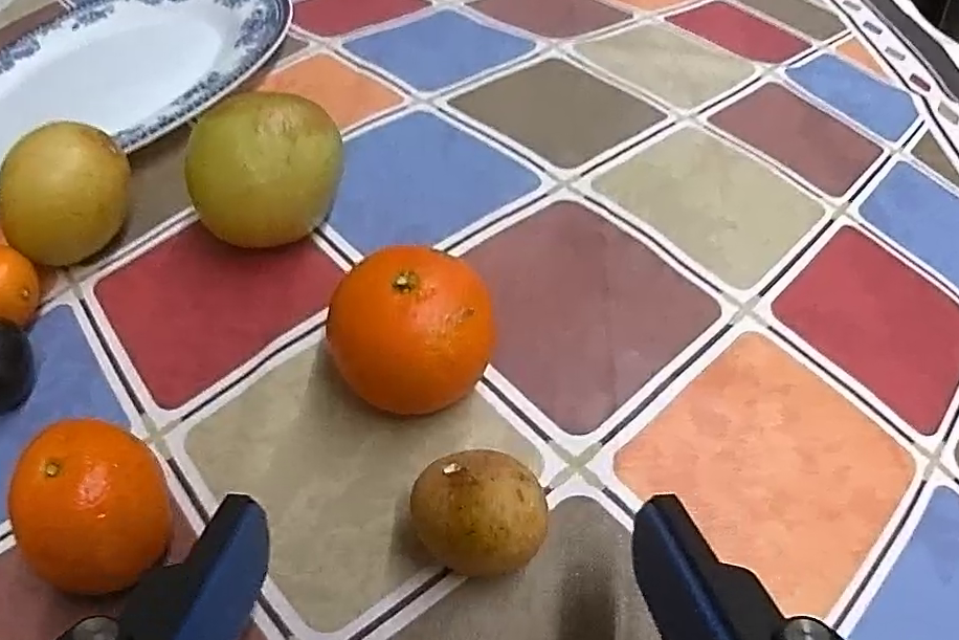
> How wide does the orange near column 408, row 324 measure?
I'd say 3.9 cm.
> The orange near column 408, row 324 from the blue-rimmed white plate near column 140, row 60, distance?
Roughly 25.6 cm.
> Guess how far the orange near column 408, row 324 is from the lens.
14.1 cm or so.
